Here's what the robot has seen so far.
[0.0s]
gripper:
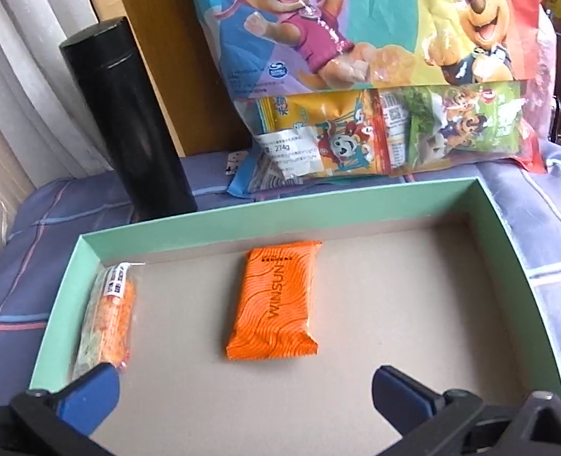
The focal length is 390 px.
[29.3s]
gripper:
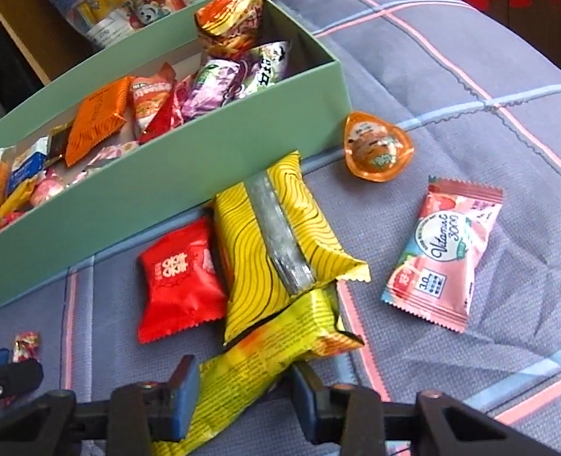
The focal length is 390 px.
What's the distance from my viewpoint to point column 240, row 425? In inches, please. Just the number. 6.0
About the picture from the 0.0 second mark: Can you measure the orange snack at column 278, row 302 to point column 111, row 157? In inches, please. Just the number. 8.3
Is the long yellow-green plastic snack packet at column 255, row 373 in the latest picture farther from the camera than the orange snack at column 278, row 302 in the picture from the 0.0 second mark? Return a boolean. false
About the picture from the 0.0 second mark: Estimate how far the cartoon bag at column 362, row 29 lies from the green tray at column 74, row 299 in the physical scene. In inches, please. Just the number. 13.9
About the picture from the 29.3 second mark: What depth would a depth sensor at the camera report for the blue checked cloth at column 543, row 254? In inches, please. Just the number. 6.3
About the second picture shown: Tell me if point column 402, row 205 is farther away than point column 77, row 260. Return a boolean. false
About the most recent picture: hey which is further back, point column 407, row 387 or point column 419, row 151 point column 419, row 151
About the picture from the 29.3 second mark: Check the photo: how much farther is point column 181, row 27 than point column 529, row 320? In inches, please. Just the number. 8.8
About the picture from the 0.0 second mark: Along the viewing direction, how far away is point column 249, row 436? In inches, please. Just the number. 9.7
